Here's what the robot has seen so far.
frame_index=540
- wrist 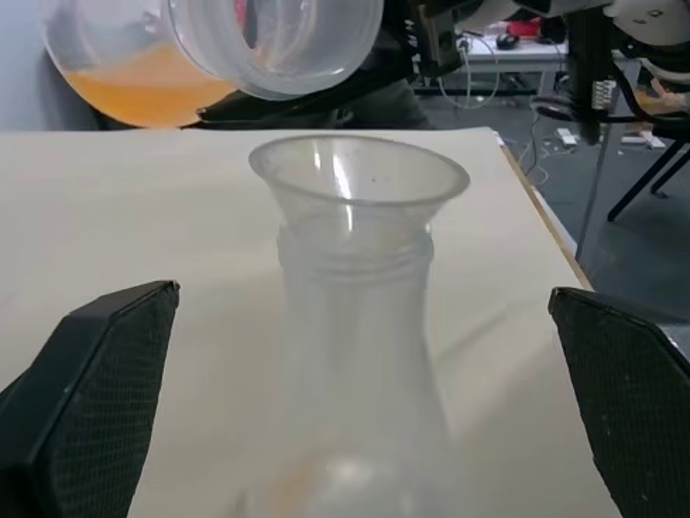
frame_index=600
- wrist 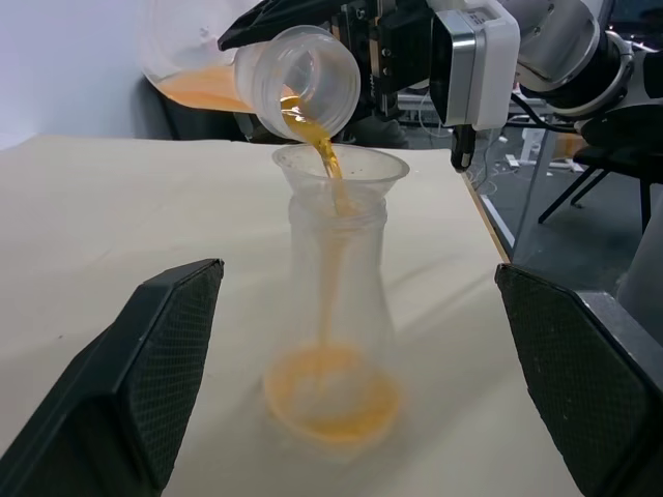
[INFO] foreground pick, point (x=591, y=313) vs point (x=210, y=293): point (x=591, y=313)
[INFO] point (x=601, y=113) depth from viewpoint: 30.5 cm
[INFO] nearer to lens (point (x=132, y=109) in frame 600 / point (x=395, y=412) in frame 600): point (x=395, y=412) in frame 600
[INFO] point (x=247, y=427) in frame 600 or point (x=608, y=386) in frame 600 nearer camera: point (x=608, y=386) in frame 600
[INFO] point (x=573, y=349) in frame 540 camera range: 9.6 cm
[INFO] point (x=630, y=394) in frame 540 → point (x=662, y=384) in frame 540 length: 0.8 cm
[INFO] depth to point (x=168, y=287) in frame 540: 9.7 cm
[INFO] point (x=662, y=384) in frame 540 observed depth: 7.1 cm
